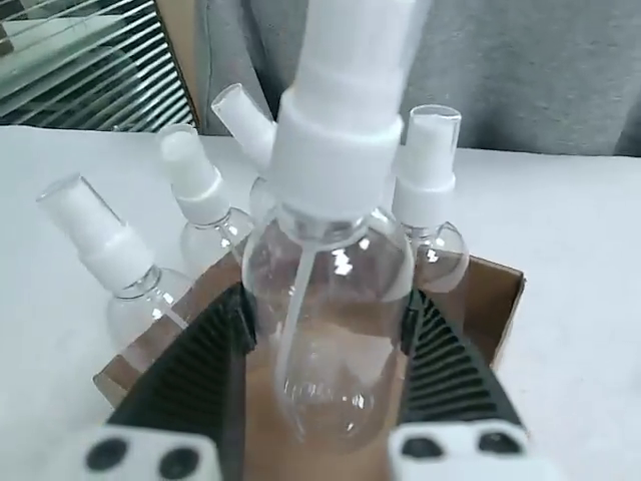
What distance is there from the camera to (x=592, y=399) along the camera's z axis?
0.241 m

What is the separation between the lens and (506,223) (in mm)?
356

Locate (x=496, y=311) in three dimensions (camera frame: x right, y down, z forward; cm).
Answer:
(9.4, 4.0, 25.5)

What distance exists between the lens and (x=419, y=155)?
170 millimetres

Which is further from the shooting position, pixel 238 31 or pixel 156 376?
pixel 238 31

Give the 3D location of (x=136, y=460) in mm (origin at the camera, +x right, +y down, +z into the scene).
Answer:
(-29, 34, 69)

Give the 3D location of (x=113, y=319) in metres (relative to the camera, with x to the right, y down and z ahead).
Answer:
(-0.087, 0.032, 0.183)

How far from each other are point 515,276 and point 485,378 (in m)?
0.157

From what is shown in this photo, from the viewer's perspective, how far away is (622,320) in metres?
0.277

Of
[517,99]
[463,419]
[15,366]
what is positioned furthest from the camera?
[517,99]

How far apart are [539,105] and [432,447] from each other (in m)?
0.382

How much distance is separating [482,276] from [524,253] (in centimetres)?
10.5

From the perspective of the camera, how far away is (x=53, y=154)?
1.615ft

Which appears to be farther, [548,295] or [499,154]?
[499,154]

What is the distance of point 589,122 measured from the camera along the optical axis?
0.384 m

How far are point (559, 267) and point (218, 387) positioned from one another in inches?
11.28

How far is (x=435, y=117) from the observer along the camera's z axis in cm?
16.2

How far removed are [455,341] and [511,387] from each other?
167 millimetres

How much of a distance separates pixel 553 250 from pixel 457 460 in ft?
0.974

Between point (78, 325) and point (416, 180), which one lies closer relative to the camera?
point (416, 180)

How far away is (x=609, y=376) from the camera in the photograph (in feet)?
0.820

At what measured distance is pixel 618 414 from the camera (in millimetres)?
234

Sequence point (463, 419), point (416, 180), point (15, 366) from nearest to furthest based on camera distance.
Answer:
point (463, 419) < point (416, 180) < point (15, 366)
